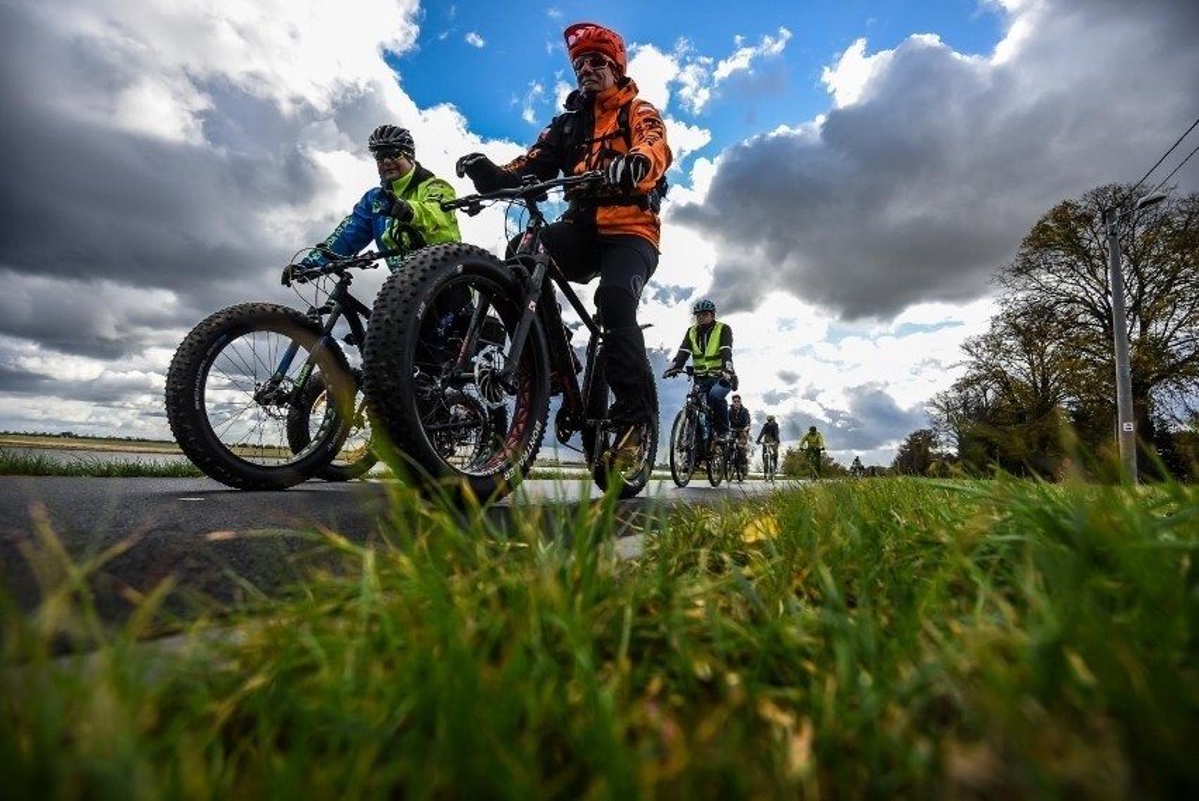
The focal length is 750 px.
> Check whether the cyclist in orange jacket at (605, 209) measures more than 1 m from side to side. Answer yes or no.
No.
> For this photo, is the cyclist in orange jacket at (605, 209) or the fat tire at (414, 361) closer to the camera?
Of the cyclist in orange jacket at (605, 209) and the fat tire at (414, 361), the camera is closer to the fat tire.
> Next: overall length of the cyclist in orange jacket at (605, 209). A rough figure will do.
The real-world length of the cyclist in orange jacket at (605, 209) comes to approximately 1.7 m.
